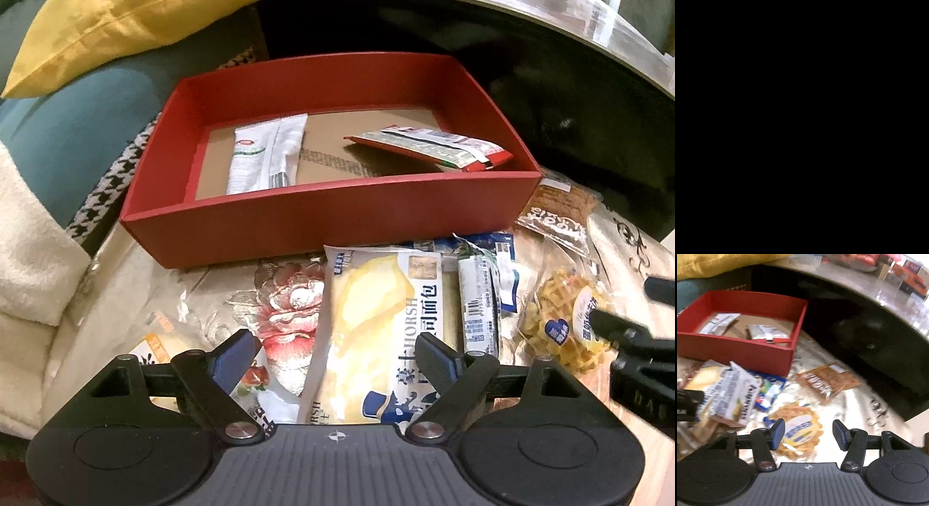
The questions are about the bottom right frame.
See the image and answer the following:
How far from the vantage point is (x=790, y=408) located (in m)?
0.210

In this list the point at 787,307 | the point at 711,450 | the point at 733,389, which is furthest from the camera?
the point at 787,307

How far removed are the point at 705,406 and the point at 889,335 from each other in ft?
1.083

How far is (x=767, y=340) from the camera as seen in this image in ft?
0.710

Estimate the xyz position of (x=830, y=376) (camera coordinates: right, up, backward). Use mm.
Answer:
(52, 6, -263)

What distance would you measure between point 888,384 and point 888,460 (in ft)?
1.001

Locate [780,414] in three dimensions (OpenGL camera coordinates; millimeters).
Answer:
(-32, -49, -201)

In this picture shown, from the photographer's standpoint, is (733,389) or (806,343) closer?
(733,389)

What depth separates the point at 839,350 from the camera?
334mm

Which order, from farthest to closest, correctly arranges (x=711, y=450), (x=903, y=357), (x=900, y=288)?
(x=900, y=288)
(x=903, y=357)
(x=711, y=450)

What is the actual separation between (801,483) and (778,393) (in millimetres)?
191

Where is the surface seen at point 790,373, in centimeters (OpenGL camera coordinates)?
(-2.3, 1.2, -27.3)

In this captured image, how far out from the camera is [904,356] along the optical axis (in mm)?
236

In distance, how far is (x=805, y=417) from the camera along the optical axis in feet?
0.657

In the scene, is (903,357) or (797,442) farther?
(903,357)

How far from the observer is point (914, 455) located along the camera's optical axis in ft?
0.157

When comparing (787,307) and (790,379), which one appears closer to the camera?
(790,379)

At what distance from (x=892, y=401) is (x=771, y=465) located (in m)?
0.319

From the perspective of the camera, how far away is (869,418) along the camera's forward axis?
249 millimetres

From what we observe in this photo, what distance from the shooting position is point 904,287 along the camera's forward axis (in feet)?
1.300

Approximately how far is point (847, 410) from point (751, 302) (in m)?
0.339

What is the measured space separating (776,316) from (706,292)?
0.752 feet

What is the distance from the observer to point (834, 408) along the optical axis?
0.246 m
